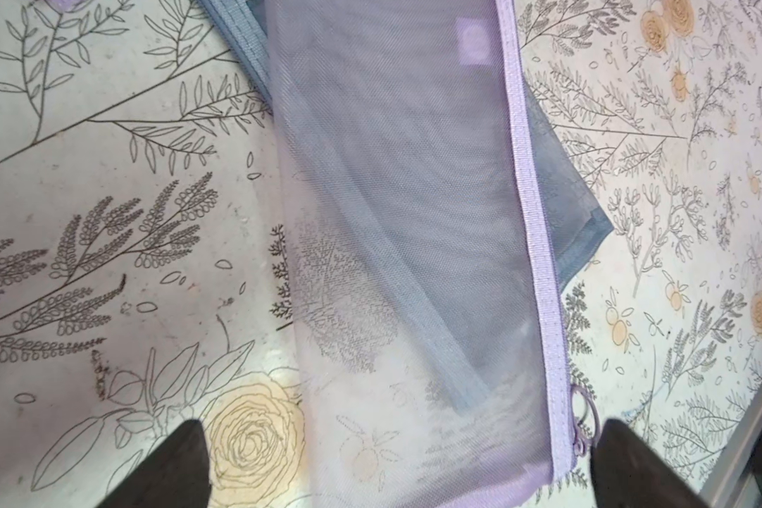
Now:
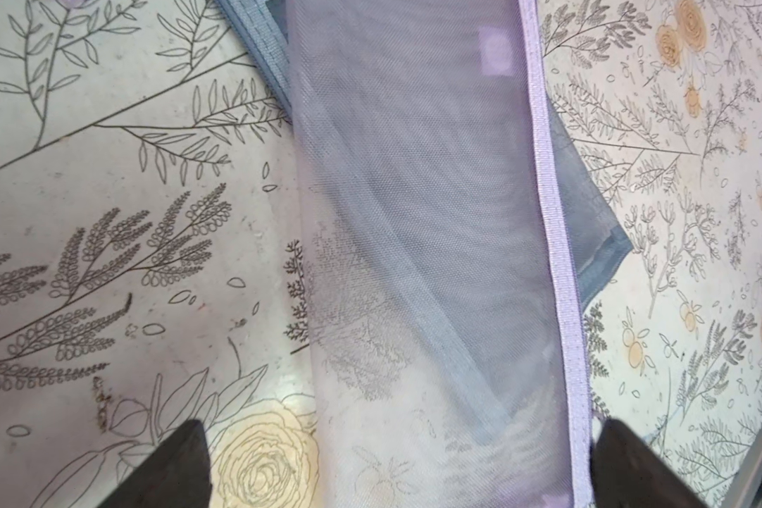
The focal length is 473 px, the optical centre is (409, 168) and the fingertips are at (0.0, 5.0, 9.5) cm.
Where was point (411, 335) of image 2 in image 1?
[393, 313]
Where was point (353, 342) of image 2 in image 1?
[336, 320]
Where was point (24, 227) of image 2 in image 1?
[25, 214]
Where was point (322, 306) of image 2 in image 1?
[306, 286]
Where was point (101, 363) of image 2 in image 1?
[98, 337]
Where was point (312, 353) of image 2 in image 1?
[296, 329]
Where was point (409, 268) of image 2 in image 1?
[389, 250]
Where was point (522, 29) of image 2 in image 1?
[498, 20]
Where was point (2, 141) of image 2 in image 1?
[3, 137]
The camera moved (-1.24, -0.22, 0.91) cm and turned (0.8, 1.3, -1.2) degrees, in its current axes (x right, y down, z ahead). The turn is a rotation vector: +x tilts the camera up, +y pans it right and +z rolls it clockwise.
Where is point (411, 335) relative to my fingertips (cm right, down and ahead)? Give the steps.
Match in image 1: (393, 313)
Lens distortion: small
Without the rotation = (393, 313) rotated by (-0.8, -1.3, 1.2) degrees = (379, 320)
Disparity in x = 379 − 411 = -32 px
Pixels from centre = 379 − 409 = -30 px
Depth = (focal length × move right − pixels from centre × move ahead) ÷ disparity = (473 × (-1.24) − (-30) × 0.91) ÷ (-32) = (-586.52 − (-27.3)) ÷ (-32) = -559.22 ÷ (-32) = 17.5 cm
Right of the camera ≈ 0.1 cm
Down from the camera ≈ 5.8 cm
Offset = (right, down, depth) − fingertips = (0.1, 5.8, 17.5) − (0.0, 5.0, 9.5) = (0.1, 0.8, 8.0) cm
Would closing now pinch that exact spot? no
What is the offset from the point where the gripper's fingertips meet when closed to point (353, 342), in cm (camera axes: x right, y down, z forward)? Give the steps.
Match in image 1: (336, 320)
Lens distortion: small
Without the rotation = (336, 320) rotated by (-0.8, -1.3, 1.2) degrees = (321, 326)
Disparity in x = 321 − 353 = -32 px
Pixels from centre = 321 − 409 = -88 px
Depth = (focal length × move right − pixels from centre × move ahead) ÷ disparity = (473 × (-1.24) − (-88) × 0.91) ÷ (-32) = (-586.52 − (-80.08)) ÷ (-32) = -506.44 ÷ (-32) = 15.8 cm
Right of the camera ≈ -1.9 cm
Down from the camera ≈ 5.4 cm
Offset = (right, down, depth) − fingertips = (-1.9, 5.4, 15.8) − (0.0, 5.0, 9.5) = (-1.9, 0.4, 6.3) cm
Would closing now pinch that exact spot? no
